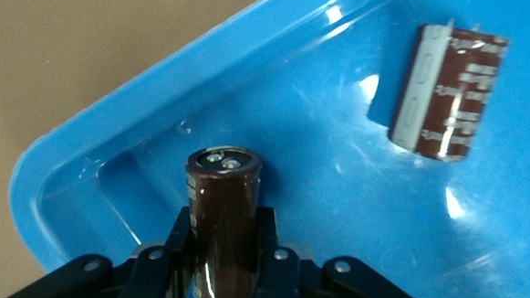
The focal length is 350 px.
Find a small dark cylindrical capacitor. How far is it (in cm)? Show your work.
Position in the image: (223, 173)
Edges: (192, 230), (255, 230)
Span in pixels = 255 - 192 = 63 px
True span ≈ 2.4 cm
Depth = focal length × true span / span in pixels = 350 × 2.4 / 63 = 13.3 cm
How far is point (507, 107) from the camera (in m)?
0.147
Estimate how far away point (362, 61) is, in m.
0.146
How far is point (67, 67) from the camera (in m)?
0.160
